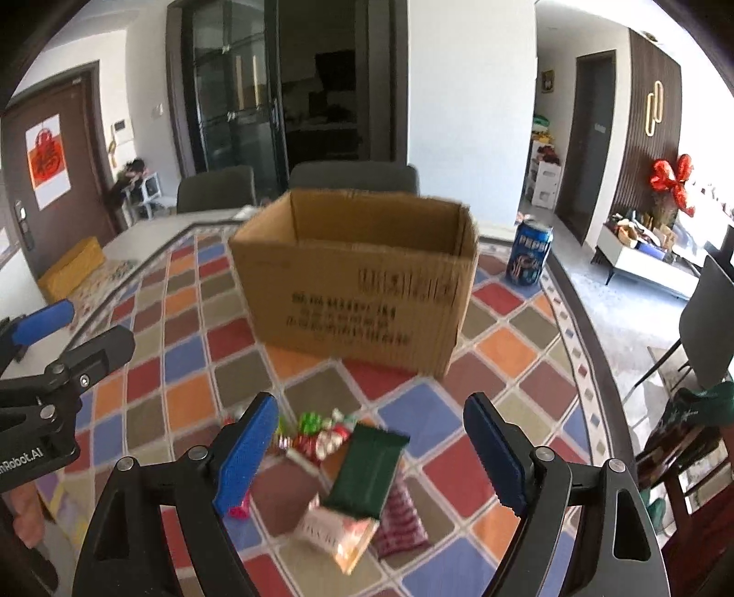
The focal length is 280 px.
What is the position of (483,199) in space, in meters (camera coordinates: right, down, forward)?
(0.571, -0.591, 1.270)

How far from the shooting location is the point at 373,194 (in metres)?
0.321

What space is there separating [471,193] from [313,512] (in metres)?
1.438

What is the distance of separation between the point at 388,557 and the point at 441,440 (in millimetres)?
123

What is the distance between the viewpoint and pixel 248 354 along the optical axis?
33.3 cm

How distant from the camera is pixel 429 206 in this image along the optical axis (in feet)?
1.028

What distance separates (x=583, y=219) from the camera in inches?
85.79

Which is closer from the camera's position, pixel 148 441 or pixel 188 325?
pixel 148 441

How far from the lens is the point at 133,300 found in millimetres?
427

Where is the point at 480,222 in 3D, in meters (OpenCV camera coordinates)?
(0.268, -0.228, 0.629)

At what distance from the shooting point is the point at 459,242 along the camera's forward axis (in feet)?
1.040

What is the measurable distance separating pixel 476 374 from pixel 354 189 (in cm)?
58.1

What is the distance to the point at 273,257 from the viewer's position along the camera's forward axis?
9.33 inches

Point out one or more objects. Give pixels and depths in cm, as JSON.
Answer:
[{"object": "Pepsi can", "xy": [530, 253], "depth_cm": 38.3}, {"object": "open cardboard box", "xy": [363, 280], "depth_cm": 23.1}, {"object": "dark green packet", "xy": [369, 473], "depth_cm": 21.0}, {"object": "pale pink-printed packet", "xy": [337, 535], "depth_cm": 16.1}, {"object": "red-patterned packet", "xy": [399, 515], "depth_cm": 19.0}]

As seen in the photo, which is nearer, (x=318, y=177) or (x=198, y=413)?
(x=198, y=413)

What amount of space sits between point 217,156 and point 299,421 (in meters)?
1.954

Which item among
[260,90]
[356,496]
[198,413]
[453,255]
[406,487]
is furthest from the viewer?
[260,90]

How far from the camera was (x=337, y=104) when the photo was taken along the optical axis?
267.1 centimetres
